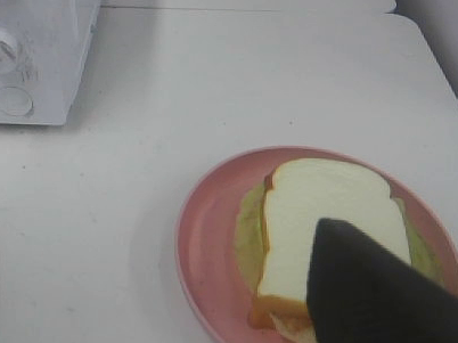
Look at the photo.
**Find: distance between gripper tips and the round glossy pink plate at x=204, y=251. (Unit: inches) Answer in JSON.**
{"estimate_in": 13.4}

